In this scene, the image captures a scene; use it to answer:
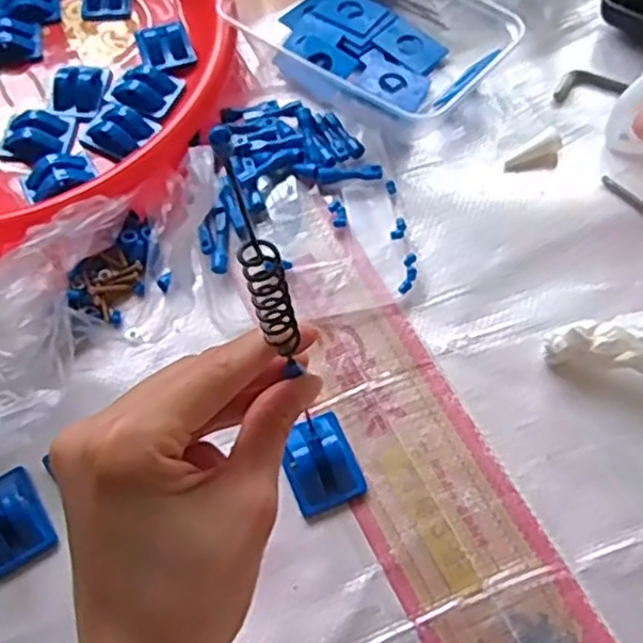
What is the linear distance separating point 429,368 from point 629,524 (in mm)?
118

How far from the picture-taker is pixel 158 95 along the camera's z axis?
483 mm

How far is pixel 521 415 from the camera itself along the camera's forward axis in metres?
0.385

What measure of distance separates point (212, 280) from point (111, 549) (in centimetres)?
21.5

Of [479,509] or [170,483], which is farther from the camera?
[479,509]

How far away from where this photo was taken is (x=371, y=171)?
0.450 meters

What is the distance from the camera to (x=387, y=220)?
44.3 cm

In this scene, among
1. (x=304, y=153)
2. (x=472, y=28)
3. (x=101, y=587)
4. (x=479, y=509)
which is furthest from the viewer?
(x=472, y=28)

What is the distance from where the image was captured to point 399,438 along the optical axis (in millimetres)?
382

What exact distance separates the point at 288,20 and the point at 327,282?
0.201 m

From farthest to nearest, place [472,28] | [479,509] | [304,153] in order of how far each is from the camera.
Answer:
[472,28], [304,153], [479,509]

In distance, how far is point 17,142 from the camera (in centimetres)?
47.1

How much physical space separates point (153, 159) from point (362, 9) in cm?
18.1

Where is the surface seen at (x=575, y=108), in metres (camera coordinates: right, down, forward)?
(0.158, -0.133, 0.486)

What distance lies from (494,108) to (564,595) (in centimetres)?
29.1

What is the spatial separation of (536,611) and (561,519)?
44 millimetres

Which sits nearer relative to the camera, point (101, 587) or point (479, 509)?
point (101, 587)

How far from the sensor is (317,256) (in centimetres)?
43.4

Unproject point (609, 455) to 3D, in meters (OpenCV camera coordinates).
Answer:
(0.139, 0.065, 0.376)

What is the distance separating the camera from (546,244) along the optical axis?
0.430 metres

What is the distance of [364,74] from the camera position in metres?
0.491

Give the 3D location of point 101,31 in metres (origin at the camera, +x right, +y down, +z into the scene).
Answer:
(-0.152, -0.200, 0.529)

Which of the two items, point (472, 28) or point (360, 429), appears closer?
point (360, 429)
